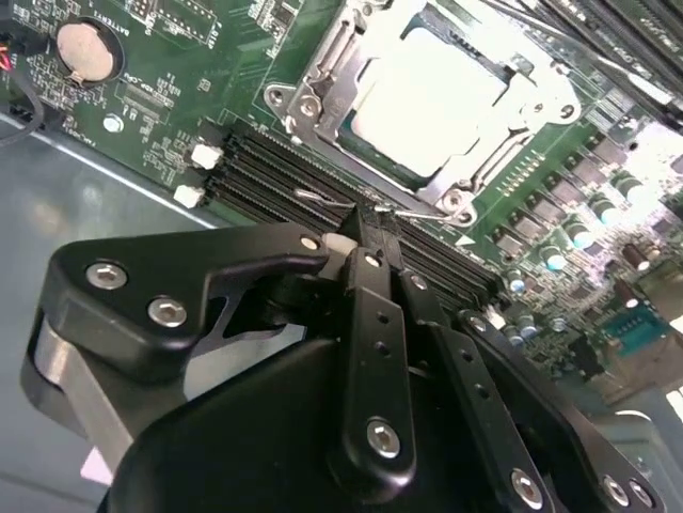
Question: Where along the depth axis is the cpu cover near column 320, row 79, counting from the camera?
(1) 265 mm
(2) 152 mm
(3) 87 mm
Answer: (2)

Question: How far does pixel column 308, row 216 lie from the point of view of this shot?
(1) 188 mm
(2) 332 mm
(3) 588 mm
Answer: (1)

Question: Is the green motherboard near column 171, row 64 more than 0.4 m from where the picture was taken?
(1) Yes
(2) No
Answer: (2)

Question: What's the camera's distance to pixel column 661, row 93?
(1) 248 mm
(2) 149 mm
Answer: (2)

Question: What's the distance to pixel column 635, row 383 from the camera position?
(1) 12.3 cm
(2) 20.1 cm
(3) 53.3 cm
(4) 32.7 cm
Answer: (2)

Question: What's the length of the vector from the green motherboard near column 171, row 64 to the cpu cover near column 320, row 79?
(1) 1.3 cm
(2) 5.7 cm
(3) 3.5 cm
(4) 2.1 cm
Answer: (2)

